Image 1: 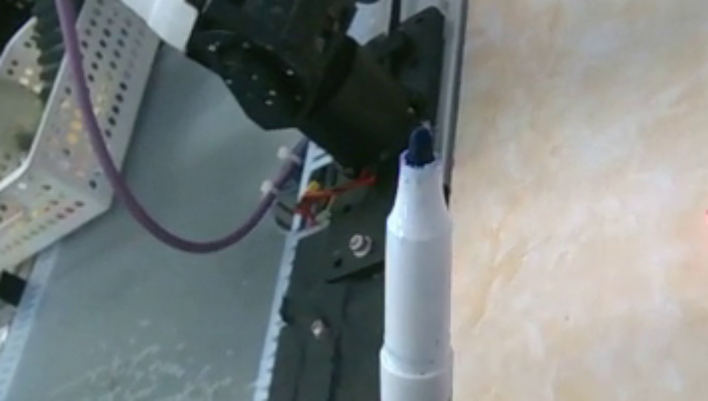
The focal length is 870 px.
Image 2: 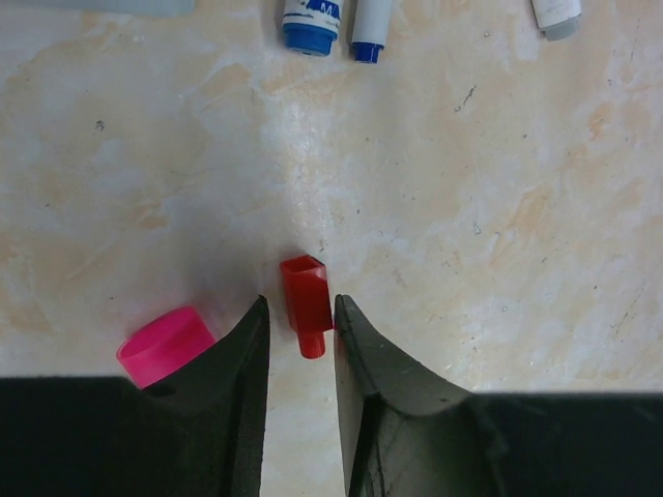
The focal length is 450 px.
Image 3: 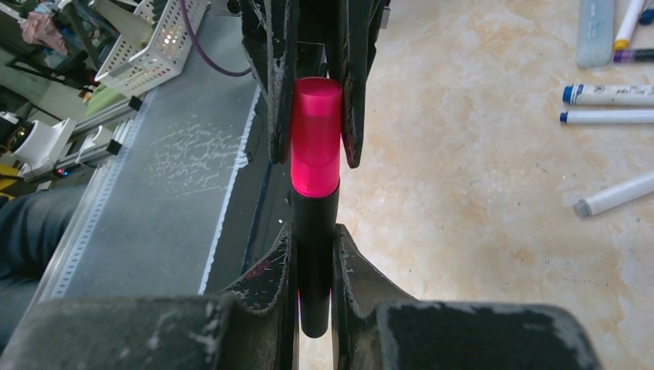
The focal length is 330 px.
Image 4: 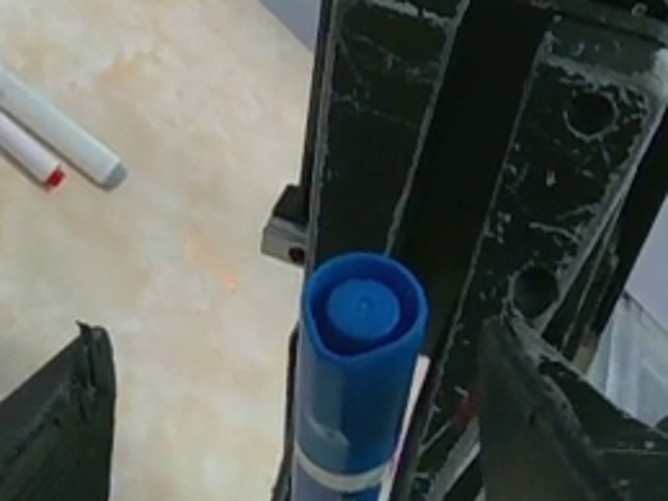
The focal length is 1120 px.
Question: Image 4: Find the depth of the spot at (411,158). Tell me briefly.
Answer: Depth: 7.6 in.

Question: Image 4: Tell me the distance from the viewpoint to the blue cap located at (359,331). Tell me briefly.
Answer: 5.4 in.

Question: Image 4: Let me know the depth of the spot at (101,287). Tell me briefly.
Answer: About 16.9 in from the camera.

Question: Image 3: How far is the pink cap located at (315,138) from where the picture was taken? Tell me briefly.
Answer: 3.9 in from the camera.

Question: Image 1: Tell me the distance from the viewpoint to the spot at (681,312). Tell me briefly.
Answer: Looks like 13.5 in.

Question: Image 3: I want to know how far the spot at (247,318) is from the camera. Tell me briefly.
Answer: Maybe 1.3 in.

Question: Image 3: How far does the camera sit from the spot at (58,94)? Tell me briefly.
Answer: Close to 154.9 in.

